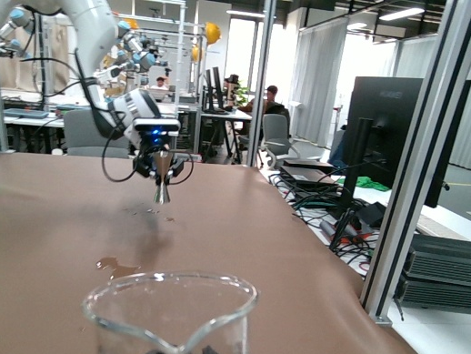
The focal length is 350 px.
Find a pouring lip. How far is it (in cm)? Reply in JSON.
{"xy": [174, 349], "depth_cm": 10.5}
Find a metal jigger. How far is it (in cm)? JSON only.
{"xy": [164, 156], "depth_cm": 86.6}
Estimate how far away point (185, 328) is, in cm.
12.7
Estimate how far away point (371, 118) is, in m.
1.144
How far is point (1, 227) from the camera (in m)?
0.877
